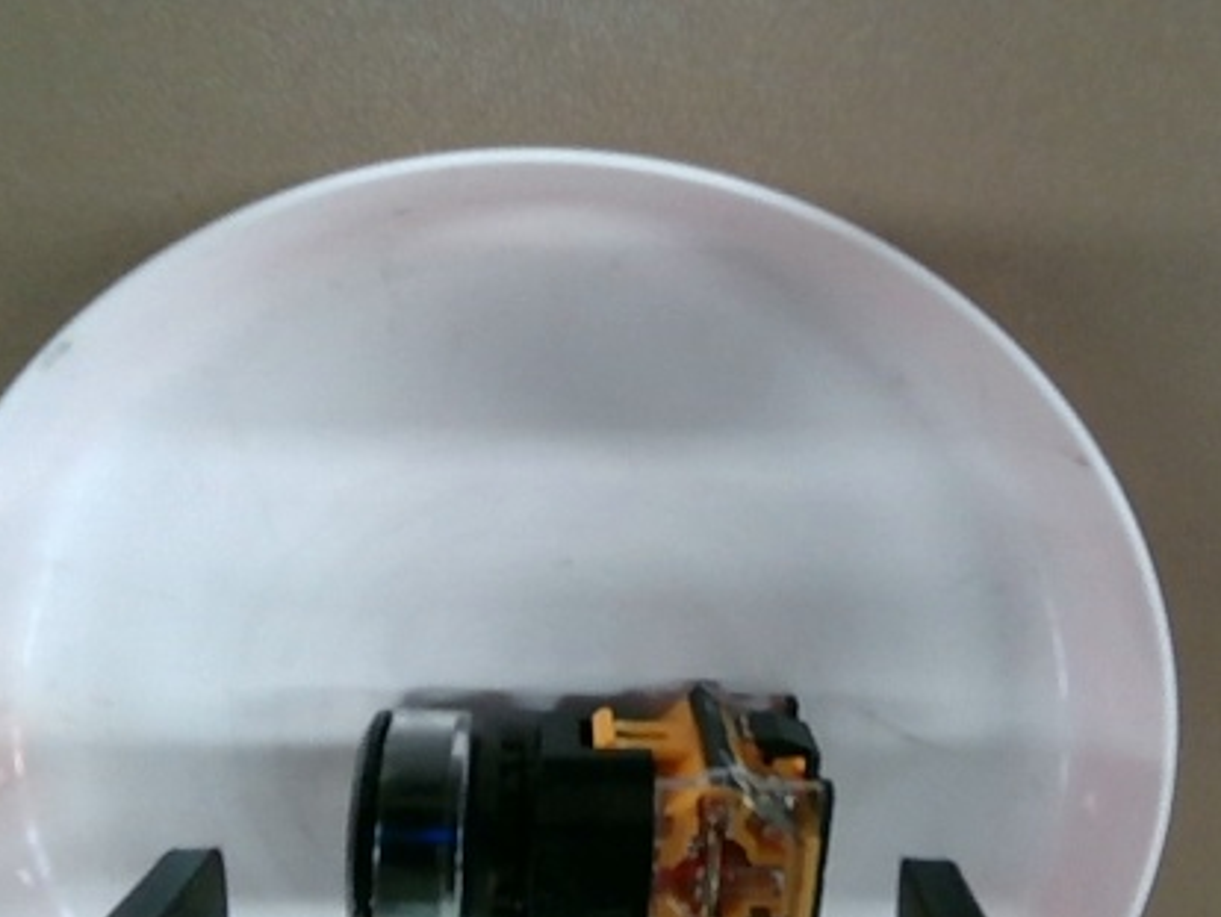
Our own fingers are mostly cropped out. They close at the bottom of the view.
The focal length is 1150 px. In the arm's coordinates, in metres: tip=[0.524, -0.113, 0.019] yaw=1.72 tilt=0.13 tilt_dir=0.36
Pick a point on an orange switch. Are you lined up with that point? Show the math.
Orange switch: at (597, 835)
Going straight down, the gripper lands at: (572, 886)
Error right in the image ≈ 0.004 m
Error up in the image ≈ 0.011 m
Image right, in the arm's axes = (cos(yaw), sin(yaw)) = (cos(1.72), sin(1.72)) = (-0.149, 0.989)
Image up, in the arm's axes = (-sin(yaw), cos(yaw)) = (-0.989, -0.149)
Move = error right · image right + error up · image up = 0.004 · (-0.149, 0.989) + 0.011 · (-0.989, -0.149) = (-0.011, 0.002) m
New position = tip + move = (0.524, -0.113) + (-0.011, 0.002) = (0.513, -0.111) m
Length of the move = √((-0.011)² + 0.002²) = 0.011 m
Lined up (within 0.02 m)? 0.011 < 0.02, so yes
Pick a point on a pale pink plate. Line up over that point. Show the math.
Pale pink plate: at (526, 408)
Going straight down, the gripper lands at: (572, 886)
Error right in the image ≈ -0.005 m
Error up in the image ≈ 0.066 m
Image right, in the arm's axes = (cos(yaw), sin(yaw)) = (cos(1.72), sin(1.72)) = (-0.149, 0.989)
Image up, in the arm's axes = (-sin(yaw), cos(yaw)) = (-0.989, -0.149)
Move = error right · image right + error up · image up = -0.005 · (-0.149, 0.989) + 0.066 · (-0.989, -0.149) = (-0.065, -0.015) m
New position = tip + move = (0.524, -0.113) + (-0.065, -0.015) = (0.459, -0.128) m
Length of the move = √((-0.065)² + (-0.015)²) = 0.067 m
Lined up to begin with (within 0.02 m)? 0.067 ≥ 0.02, so no
